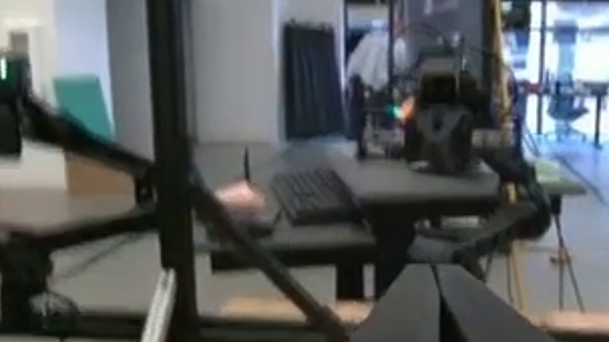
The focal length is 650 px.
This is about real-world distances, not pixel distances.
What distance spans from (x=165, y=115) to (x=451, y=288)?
0.790 m

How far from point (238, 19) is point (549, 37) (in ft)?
9.151

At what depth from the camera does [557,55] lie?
5.467 metres

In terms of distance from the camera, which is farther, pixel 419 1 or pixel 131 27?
pixel 131 27

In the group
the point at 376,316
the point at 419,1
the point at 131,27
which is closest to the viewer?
the point at 376,316

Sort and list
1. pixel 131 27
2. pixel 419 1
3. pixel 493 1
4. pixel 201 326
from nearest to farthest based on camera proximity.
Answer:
1. pixel 201 326
2. pixel 493 1
3. pixel 419 1
4. pixel 131 27

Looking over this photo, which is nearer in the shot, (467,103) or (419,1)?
(467,103)

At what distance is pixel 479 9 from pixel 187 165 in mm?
639

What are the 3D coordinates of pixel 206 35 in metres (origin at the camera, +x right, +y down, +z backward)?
(-0.882, -1.243, -6.170)

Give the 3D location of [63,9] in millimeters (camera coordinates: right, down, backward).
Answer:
(-1863, -1263, -5371)

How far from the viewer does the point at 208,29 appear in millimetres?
6160

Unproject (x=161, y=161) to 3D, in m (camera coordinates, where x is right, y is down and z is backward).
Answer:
(-0.179, -0.011, -0.864)

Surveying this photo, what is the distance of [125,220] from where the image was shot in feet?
3.145

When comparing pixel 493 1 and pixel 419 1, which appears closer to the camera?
pixel 493 1

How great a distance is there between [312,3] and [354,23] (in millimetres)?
426

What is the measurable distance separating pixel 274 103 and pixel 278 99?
2.68 inches

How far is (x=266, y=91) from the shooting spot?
6150 mm

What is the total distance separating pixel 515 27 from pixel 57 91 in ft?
12.281

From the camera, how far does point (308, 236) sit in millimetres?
1194

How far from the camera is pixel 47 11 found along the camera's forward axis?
529.5cm

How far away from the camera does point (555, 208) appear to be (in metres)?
1.229

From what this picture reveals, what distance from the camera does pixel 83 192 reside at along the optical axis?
5.299 meters

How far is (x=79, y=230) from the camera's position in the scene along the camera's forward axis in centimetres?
97.0
